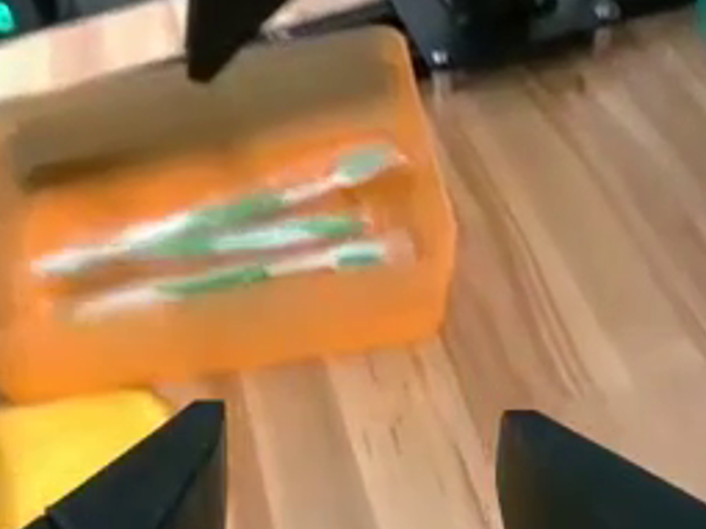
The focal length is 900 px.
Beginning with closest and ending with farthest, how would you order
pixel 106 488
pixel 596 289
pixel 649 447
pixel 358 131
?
1. pixel 106 488
2. pixel 649 447
3. pixel 596 289
4. pixel 358 131

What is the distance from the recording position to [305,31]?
643 millimetres

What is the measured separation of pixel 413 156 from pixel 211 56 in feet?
0.511

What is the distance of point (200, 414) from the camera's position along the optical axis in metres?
0.103

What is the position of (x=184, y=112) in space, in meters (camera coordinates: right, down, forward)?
(-0.108, -0.096, 0.568)

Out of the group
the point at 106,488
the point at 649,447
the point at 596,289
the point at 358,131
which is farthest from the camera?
the point at 358,131

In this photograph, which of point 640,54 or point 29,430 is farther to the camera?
point 640,54

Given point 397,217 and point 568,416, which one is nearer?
point 568,416

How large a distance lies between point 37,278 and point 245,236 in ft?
0.410

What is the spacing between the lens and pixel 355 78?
1.848ft

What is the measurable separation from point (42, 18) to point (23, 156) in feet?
4.007

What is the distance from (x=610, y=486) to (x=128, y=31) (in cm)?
66.0

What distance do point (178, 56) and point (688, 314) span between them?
0.384 m

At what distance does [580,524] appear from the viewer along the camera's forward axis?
8.4cm

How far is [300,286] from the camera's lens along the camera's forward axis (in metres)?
0.426

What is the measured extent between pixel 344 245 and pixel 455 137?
0.403ft

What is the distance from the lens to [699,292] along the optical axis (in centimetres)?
46.9

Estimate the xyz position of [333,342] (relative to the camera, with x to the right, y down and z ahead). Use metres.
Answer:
(-0.011, 0.040, 0.458)

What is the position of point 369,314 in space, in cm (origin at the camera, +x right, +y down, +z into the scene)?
(0.7, 2.5, 44.5)

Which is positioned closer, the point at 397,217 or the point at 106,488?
the point at 106,488

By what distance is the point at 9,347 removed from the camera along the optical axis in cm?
43.0

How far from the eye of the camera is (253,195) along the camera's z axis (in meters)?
0.536

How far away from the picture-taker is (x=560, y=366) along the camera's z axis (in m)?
0.449
